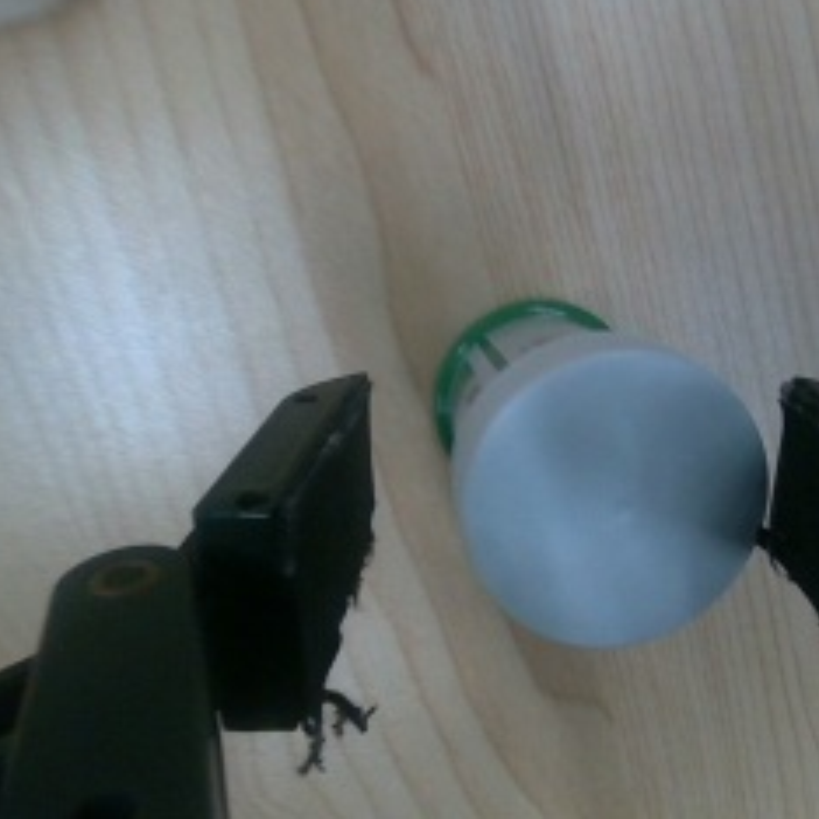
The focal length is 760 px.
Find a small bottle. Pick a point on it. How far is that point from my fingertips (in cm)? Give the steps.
Where the fingertips would meet: at (559, 442), depth ≈ 11.2 cm
Small bottle: at (600, 439), depth ≈ 9.4 cm
Forward = object depth - fingertip depth = 9.4 - 11.2 = -1.8 cm
Right of the fingertips ≈ 0.4 cm
Down from the fingertips ≈ -0.1 cm
Distance = √(forward² + right² + down²) = √((-1.8)² + 0.4² + (-0.1)²) = 1.8 cm
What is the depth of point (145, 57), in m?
0.124
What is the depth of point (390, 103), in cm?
13.2
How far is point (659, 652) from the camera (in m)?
0.169
